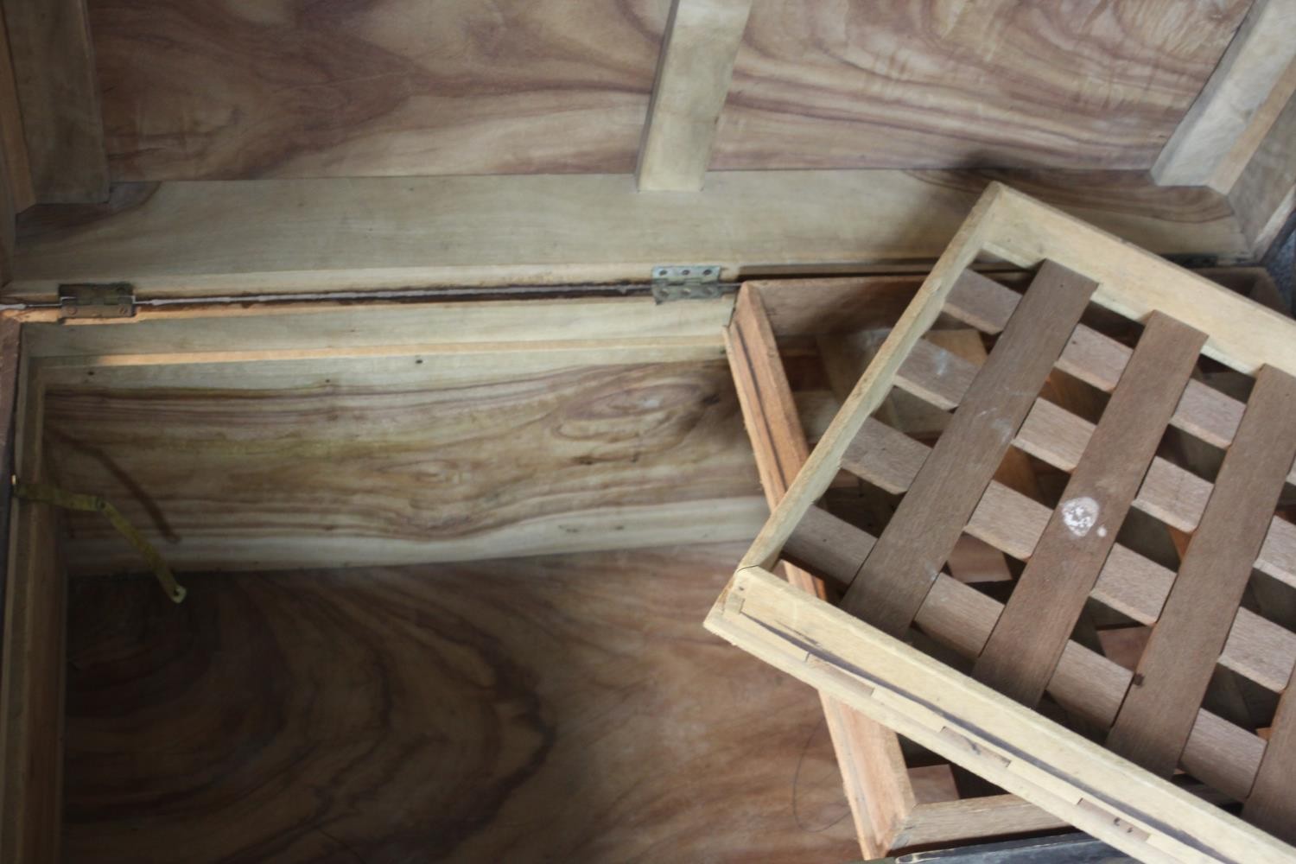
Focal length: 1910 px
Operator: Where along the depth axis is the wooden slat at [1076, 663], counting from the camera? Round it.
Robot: 1.1 meters
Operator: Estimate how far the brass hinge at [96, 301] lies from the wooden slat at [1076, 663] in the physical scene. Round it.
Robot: 0.6 meters
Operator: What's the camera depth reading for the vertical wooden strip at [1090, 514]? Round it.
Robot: 1.2 meters
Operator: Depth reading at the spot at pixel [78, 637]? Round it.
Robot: 1.4 meters
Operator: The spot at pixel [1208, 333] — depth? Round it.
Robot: 1.3 meters
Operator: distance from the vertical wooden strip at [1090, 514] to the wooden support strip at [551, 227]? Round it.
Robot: 0.4 meters
